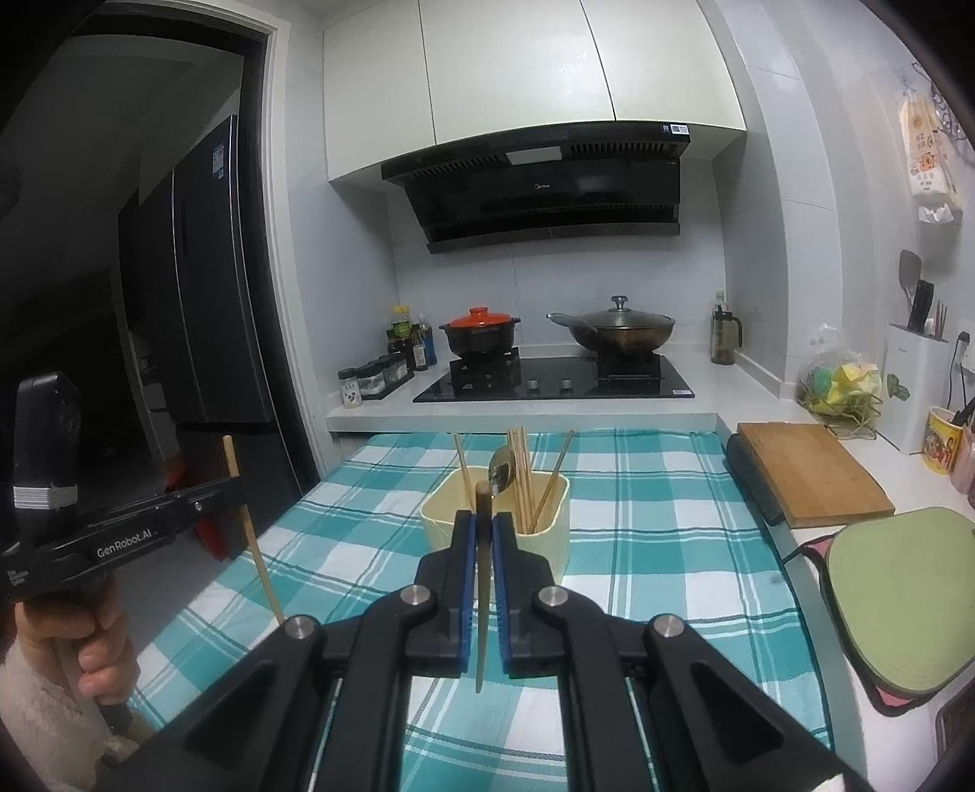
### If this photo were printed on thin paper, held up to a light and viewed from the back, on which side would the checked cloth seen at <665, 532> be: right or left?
Left

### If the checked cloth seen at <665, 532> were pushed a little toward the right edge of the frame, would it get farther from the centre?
Yes

